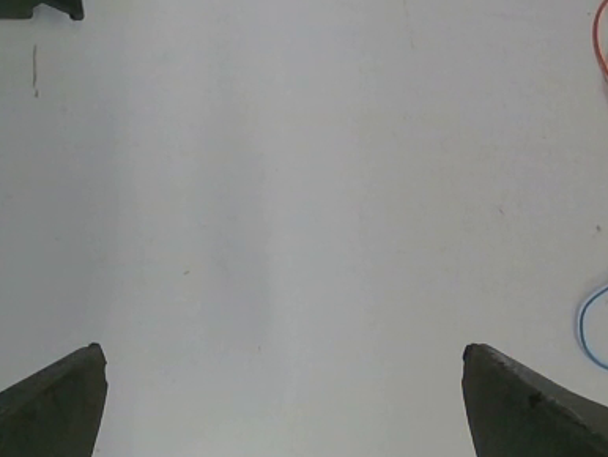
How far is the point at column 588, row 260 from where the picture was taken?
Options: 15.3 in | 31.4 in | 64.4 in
15.3 in

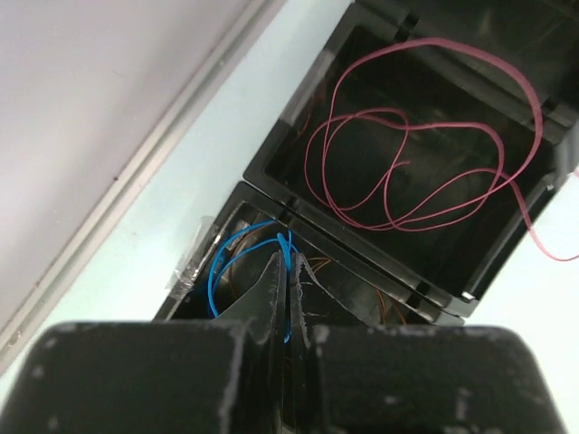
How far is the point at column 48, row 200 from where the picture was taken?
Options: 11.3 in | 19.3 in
11.3 in

